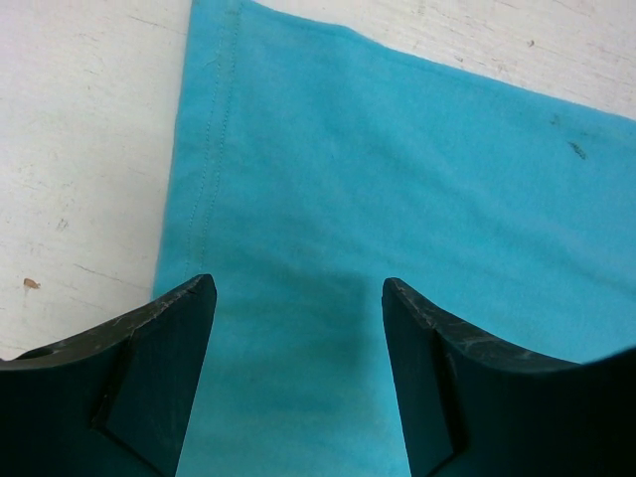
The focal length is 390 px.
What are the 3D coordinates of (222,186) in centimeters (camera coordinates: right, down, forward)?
(-3.9, -2.4, 17.0)

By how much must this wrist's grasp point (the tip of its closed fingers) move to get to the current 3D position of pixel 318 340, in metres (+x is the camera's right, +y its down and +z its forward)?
(0.009, 0.027, 0.024)

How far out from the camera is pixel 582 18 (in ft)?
0.586

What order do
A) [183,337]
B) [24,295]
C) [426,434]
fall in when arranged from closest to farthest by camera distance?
[426,434], [183,337], [24,295]

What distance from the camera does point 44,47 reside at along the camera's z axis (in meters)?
0.166

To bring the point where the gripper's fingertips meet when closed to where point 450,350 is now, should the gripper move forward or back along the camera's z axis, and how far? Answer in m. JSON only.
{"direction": "back", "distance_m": 0.070}

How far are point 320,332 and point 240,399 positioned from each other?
0.046 metres

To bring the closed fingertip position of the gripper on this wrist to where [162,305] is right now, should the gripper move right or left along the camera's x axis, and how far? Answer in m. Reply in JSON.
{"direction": "left", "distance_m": 0.037}

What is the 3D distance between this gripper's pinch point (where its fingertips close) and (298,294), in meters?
0.024

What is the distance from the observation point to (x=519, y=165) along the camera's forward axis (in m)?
0.177

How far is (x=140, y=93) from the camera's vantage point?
0.168 m

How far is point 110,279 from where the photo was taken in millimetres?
169

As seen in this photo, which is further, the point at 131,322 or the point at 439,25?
the point at 439,25

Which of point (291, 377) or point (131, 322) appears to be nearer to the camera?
point (131, 322)

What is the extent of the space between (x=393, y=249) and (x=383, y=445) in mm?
89

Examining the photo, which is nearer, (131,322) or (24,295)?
(131,322)

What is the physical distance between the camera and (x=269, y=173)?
17.1cm

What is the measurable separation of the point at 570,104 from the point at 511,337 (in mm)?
110

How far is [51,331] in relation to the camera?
0.168 m

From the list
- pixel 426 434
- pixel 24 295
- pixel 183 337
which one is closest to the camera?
pixel 426 434

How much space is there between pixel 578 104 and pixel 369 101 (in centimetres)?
9.8

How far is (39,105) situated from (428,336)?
182 mm

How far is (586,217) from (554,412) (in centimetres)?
16.5

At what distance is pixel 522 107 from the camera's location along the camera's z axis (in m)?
0.176

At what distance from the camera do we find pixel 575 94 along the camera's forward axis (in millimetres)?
179

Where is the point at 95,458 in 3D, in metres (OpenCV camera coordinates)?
(-0.042, 0.042, 0.075)

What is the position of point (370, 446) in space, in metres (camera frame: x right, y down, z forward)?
(0.027, 0.092, 0.175)
